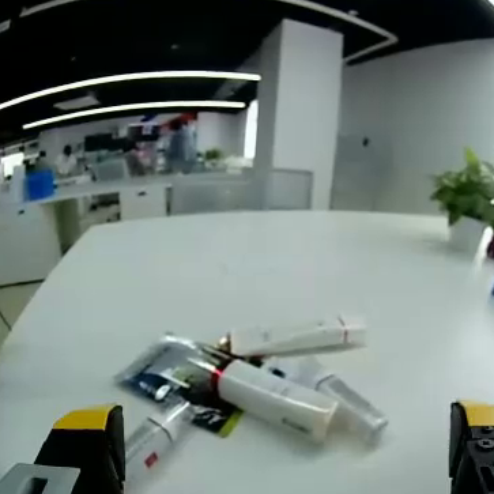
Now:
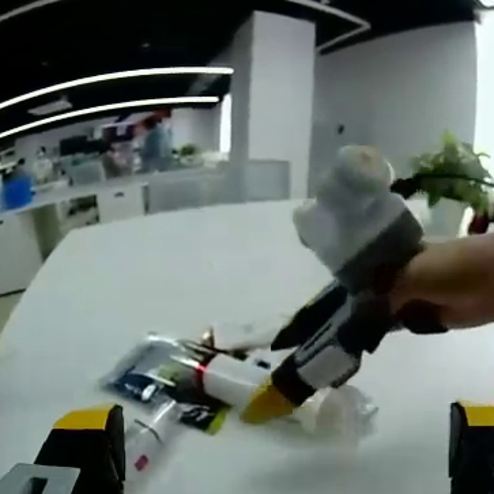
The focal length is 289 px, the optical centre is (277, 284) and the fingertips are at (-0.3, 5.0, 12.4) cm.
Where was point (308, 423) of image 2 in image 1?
[318, 432]
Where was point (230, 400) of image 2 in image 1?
[243, 405]
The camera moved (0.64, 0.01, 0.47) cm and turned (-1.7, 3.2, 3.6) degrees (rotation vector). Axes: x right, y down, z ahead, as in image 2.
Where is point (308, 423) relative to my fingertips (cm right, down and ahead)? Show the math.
In image 1: (318, 432)
Lens distortion: too large to triangulate
Depth by eye: about 24.5 cm
Right of the camera: about 2.9 cm
Down from the camera: about 12.9 cm
From the fingertips = (right, down, depth) - fingertips = (2.9, 12.9, 24.5) - (-0.3, 5.0, 12.4) = (3.2, 7.9, 12.1) cm
Would the fingertips close on that exact spot? no
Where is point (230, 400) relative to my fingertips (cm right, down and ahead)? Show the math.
In image 1: (243, 405)
Lens distortion: small
With the camera's turn undone = (243, 405) rotated by (1.7, -3.2, -3.6) degrees = (234, 398)
Shift in x = 234 - 230 = 4 px, too small to triangulate
Depth by eye: about 26.5 cm
Right of the camera: about -4.6 cm
Down from the camera: about 11.4 cm
From the fingertips = (right, down, depth) - fingertips = (-4.6, 11.4, 26.5) - (-0.3, 5.0, 12.4) = (-4.3, 6.4, 14.1) cm
Would the fingertips close on that exact spot? no
